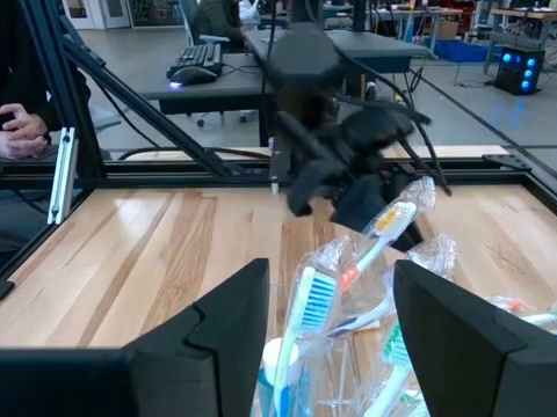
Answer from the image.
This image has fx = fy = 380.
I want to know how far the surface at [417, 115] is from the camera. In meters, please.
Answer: roughly 0.362 meters
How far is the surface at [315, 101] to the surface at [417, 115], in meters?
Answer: roughly 0.101 meters
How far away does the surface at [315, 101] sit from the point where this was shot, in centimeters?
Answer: roughly 36.2 centimeters
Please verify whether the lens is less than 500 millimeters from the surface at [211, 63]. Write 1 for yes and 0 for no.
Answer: 0
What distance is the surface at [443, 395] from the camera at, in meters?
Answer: roughly 0.075 meters
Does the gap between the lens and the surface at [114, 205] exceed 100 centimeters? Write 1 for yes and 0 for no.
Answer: 0
